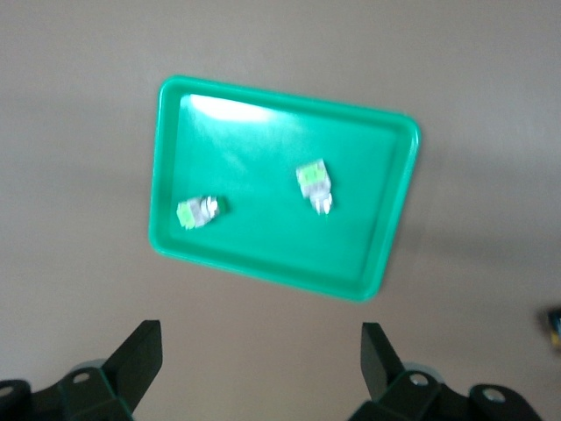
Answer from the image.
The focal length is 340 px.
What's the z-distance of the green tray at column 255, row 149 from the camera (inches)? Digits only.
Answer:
18.3
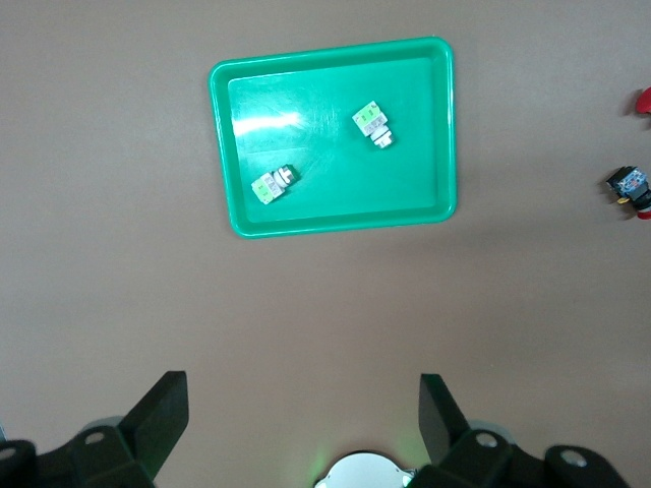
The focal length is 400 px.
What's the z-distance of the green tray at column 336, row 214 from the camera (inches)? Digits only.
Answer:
24.0
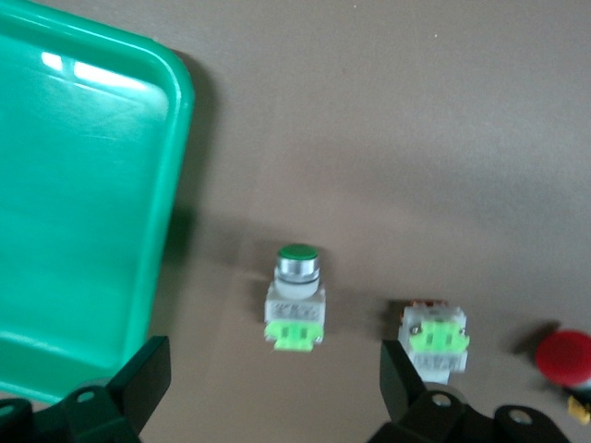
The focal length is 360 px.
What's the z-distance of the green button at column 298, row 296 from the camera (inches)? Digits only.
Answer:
8.8
